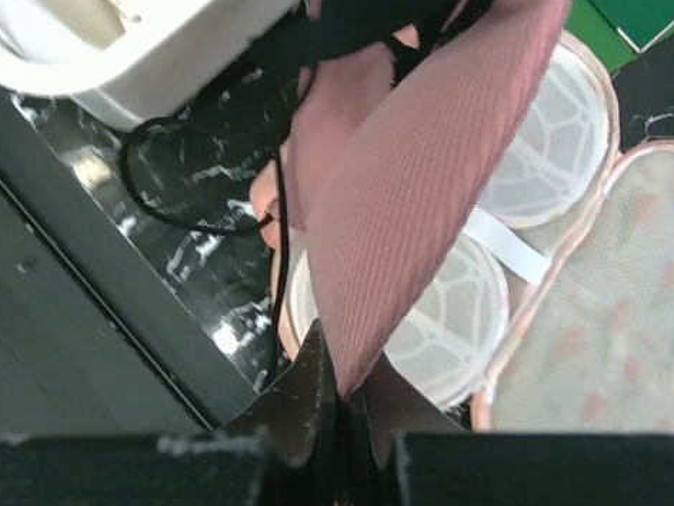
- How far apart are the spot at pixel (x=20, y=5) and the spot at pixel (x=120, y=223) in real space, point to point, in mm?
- 176 millimeters
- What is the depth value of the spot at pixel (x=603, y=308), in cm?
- 42.7 centimeters
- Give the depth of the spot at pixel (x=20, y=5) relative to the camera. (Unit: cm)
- 23.3 centimeters
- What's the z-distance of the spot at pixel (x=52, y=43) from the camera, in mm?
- 240 millimeters
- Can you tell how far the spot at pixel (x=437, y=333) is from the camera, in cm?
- 40.1 centimeters
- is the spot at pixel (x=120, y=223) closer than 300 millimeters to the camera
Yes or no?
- no
